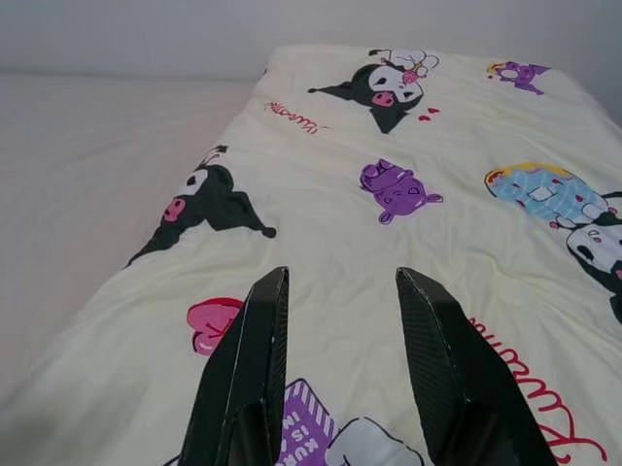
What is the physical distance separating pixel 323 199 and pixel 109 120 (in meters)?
0.601

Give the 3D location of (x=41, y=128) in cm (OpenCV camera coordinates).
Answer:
(-60.2, -22.6, 88.5)

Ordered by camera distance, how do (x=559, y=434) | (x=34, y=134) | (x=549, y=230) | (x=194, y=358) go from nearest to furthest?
(x=559, y=434) < (x=194, y=358) < (x=549, y=230) < (x=34, y=134)

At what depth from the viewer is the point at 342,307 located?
1.412 ft

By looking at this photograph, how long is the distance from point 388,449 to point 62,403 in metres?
0.289

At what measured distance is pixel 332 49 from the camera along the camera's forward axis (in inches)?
34.31

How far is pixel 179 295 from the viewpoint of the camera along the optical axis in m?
0.451

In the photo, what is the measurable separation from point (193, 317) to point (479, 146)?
1.598 ft

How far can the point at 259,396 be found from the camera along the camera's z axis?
67 millimetres

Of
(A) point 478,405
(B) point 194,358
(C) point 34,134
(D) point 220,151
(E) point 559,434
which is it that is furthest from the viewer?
(C) point 34,134

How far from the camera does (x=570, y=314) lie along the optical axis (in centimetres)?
40.2

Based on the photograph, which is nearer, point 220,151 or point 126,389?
point 126,389

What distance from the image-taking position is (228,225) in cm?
53.2

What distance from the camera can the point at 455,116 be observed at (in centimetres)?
68.3

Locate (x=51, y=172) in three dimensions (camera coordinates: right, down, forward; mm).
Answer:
(-513, -114, 786)

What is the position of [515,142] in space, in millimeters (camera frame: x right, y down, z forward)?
(318, -135, 613)

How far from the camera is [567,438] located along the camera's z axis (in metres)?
0.318

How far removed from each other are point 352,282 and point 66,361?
11.91 inches

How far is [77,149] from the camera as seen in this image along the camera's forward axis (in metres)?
0.828

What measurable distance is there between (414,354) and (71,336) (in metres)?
0.426

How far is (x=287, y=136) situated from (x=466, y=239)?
1.140ft

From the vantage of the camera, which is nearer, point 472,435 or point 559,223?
point 472,435

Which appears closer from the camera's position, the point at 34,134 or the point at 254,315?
the point at 254,315
